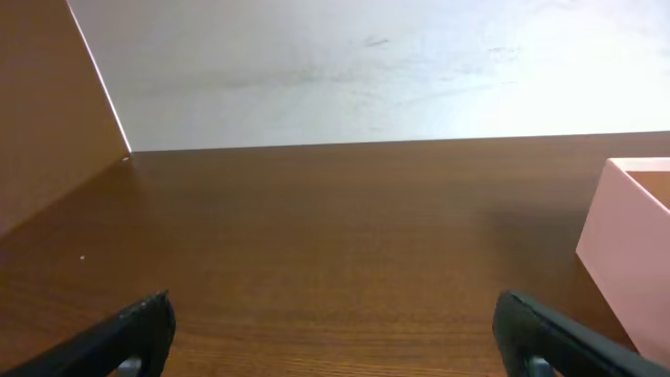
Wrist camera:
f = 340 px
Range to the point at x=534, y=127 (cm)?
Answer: roughly 57.2 cm
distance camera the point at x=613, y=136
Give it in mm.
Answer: roughly 549 mm
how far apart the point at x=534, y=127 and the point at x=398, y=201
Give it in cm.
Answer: roughly 30.8 cm
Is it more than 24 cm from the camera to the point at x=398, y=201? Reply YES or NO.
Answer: YES
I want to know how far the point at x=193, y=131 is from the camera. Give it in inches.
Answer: roughly 26.2 in
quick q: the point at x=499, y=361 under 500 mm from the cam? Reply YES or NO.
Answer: YES
